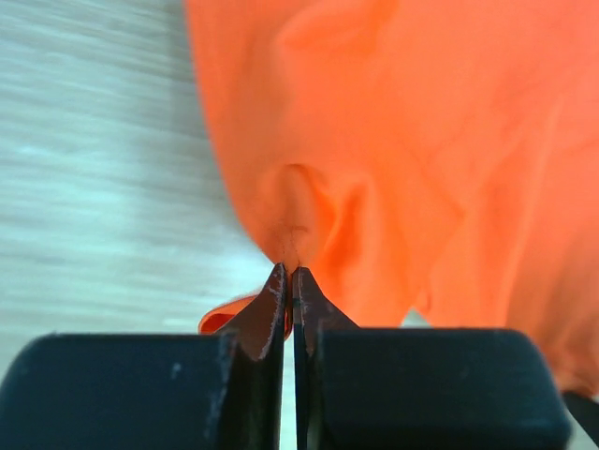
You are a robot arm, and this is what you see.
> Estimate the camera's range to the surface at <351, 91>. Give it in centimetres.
About 21.8 centimetres.
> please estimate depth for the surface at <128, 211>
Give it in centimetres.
About 21.8 centimetres.
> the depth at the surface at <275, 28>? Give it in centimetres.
Approximately 19.6 centimetres.
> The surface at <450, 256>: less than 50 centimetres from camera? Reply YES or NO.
YES
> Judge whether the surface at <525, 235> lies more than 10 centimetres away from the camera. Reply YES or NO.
YES
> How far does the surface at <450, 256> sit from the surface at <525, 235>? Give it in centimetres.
I get 6.2 centimetres.
